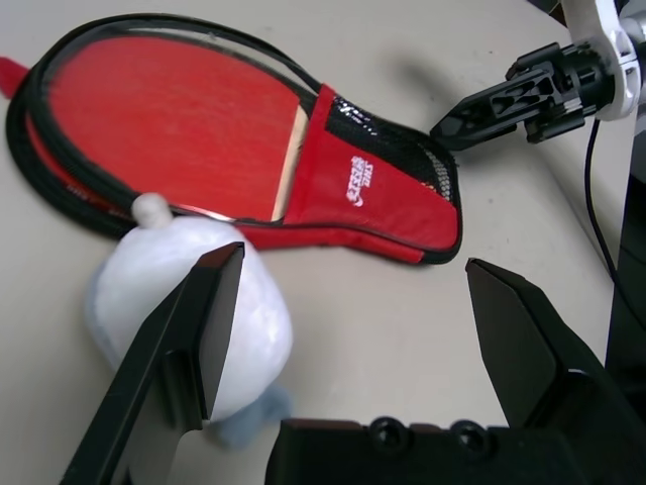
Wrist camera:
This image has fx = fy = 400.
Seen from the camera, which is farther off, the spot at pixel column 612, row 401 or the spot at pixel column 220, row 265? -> The spot at pixel column 220, row 265.
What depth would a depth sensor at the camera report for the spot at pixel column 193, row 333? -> Roughly 8.1 cm.
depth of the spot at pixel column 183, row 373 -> Roughly 8.0 cm.
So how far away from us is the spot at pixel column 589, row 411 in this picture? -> Roughly 7.5 cm.
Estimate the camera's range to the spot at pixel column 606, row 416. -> Roughly 7.1 cm.
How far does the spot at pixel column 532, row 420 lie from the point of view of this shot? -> Roughly 8.6 cm.
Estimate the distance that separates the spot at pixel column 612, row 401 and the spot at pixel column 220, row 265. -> Roughly 8.8 cm.
